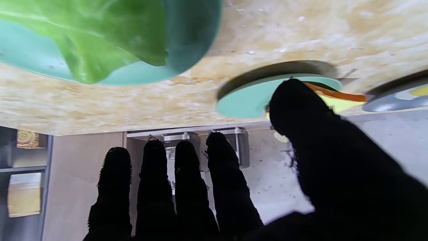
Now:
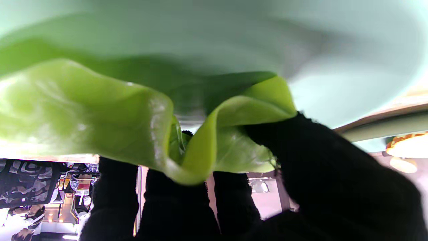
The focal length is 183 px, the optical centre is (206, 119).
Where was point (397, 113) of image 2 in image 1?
[265, 73]
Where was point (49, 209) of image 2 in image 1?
out of view
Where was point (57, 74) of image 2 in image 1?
out of view
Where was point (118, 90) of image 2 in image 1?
out of view
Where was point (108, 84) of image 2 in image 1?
out of view
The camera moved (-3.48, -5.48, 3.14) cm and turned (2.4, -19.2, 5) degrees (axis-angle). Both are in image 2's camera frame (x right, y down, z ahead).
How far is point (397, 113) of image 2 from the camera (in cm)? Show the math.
Same point in image 1: (265, 73)
Lens distortion: too large to triangulate
Depth by eye ≈ 16.9 cm
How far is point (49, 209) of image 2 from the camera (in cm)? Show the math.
Same point in image 1: out of view, so can't triangulate
Depth by eye ≈ 205.2 cm
